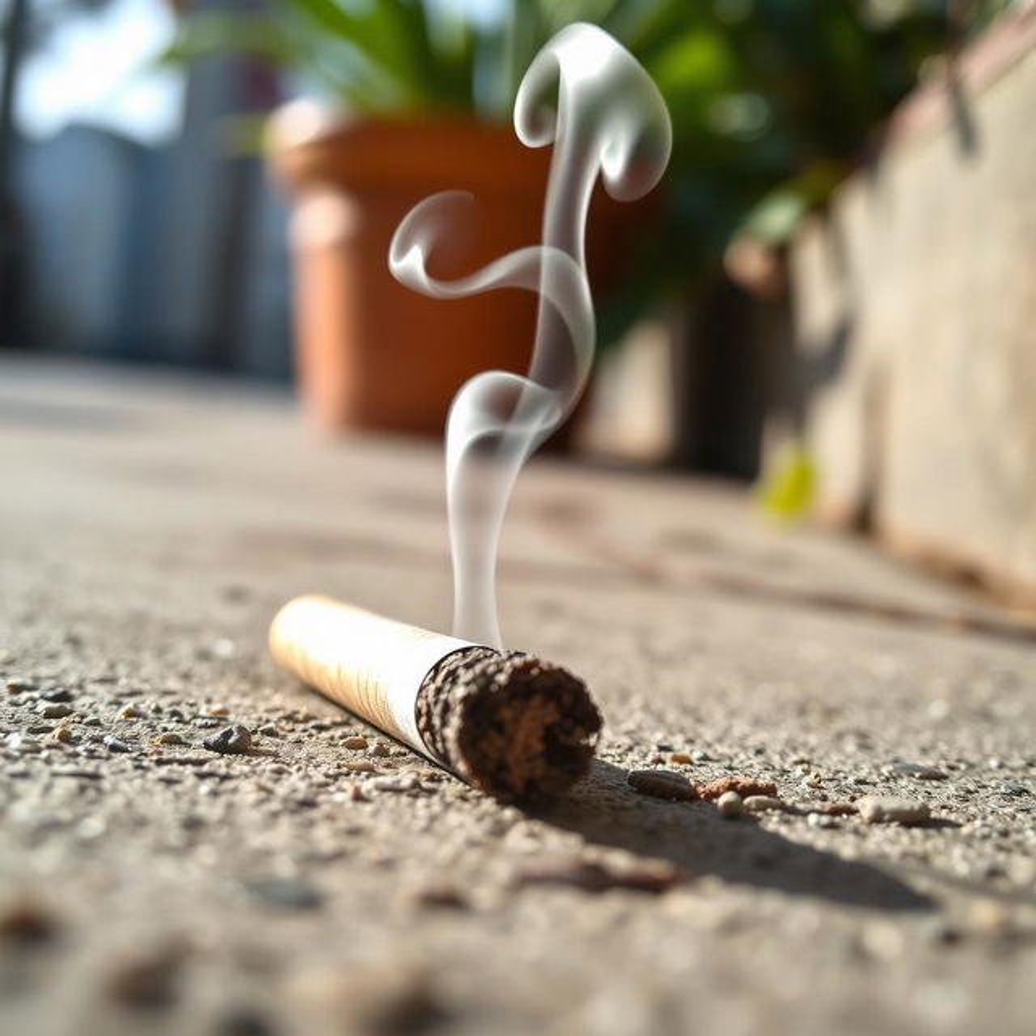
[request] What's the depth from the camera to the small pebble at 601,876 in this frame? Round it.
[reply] 10cm
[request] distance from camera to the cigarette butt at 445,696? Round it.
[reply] 11cm
